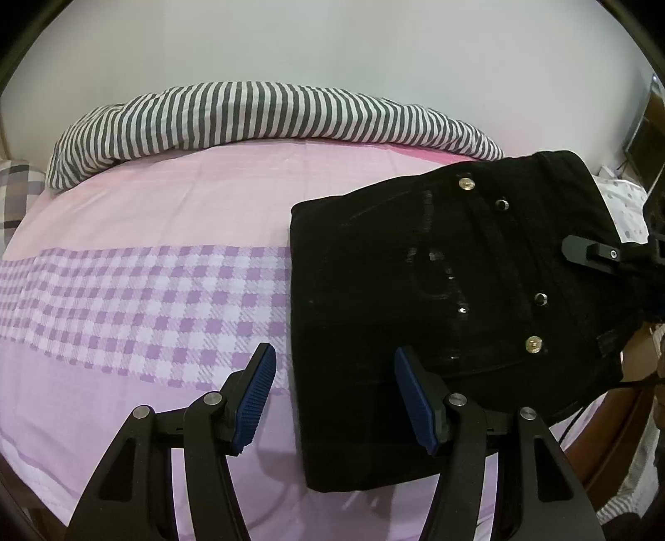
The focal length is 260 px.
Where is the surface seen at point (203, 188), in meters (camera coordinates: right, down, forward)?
(-0.161, -0.114, 0.275)

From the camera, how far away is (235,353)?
17.6 cm

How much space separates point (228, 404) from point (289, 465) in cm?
10.7

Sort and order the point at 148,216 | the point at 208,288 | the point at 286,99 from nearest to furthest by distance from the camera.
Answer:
the point at 208,288 → the point at 148,216 → the point at 286,99

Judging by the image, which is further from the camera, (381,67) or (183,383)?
(381,67)

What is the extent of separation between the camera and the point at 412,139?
413 millimetres

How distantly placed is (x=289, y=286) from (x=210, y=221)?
119 mm

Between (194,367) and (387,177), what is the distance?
0.338 meters

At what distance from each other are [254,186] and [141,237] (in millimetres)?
149

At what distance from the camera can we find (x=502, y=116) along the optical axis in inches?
18.90

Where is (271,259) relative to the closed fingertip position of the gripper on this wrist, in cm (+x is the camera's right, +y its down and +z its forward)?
(-5.7, -5.5, 10.0)

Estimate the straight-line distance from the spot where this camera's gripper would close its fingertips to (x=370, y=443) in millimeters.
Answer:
55

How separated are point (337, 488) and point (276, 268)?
0.592ft

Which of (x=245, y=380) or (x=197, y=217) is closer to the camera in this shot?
(x=245, y=380)

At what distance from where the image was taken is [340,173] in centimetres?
33.3

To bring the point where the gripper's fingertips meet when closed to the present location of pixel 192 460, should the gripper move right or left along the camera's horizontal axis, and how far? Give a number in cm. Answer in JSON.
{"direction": "left", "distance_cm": 3.6}

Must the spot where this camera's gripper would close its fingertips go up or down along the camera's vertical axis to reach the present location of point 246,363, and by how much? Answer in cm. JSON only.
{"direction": "down", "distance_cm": 2.6}

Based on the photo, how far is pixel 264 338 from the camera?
0.187 meters

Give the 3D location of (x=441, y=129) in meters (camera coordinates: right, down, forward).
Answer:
(0.211, -0.295, 0.407)

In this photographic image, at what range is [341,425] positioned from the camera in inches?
4.60

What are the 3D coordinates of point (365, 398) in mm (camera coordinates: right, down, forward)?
(16, 60, 121)

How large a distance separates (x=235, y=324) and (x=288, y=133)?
314 mm

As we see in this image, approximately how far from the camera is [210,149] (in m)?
0.324

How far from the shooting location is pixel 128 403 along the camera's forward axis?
0.132 metres

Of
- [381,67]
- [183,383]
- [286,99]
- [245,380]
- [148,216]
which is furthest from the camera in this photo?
[381,67]

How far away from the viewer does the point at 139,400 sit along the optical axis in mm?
137

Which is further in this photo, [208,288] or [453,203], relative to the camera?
[208,288]
